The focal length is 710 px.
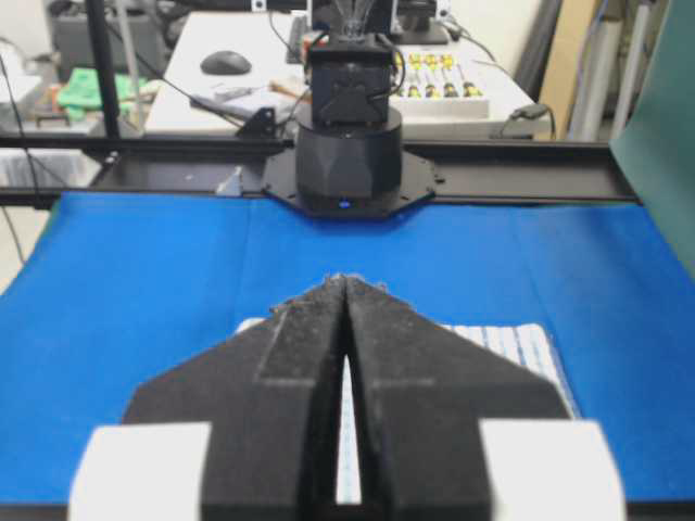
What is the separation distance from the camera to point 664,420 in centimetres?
52.6

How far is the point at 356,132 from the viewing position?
29.43 inches

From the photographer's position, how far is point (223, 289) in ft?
2.13

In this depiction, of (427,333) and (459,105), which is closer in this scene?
(427,333)

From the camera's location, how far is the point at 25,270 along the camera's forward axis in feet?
2.18

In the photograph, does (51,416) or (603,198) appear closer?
(51,416)

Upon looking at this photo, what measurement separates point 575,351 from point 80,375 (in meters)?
0.40

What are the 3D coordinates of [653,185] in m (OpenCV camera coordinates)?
(0.350, -0.097, 0.797)

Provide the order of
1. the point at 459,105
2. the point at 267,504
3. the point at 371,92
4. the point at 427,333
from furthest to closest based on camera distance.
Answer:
the point at 459,105 > the point at 371,92 > the point at 427,333 > the point at 267,504

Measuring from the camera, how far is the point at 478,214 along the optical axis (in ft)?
2.62

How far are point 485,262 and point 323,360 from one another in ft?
2.07

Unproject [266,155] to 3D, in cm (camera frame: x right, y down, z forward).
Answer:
(-10.0, -15.0, 92.3)

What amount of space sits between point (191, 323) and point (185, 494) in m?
0.54

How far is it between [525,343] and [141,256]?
372mm

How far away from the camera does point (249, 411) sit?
0.08 meters

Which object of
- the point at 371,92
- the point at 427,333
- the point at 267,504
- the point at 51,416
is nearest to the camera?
the point at 267,504

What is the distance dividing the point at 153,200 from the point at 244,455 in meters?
0.75

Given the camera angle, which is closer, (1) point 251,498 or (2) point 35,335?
(1) point 251,498

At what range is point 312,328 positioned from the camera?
4.44 inches

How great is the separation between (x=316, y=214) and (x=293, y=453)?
0.68m

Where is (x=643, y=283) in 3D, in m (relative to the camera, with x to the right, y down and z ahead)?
(0.293, 0.013, 0.689)

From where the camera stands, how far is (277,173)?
83.9cm

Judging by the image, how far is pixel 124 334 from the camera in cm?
58.5
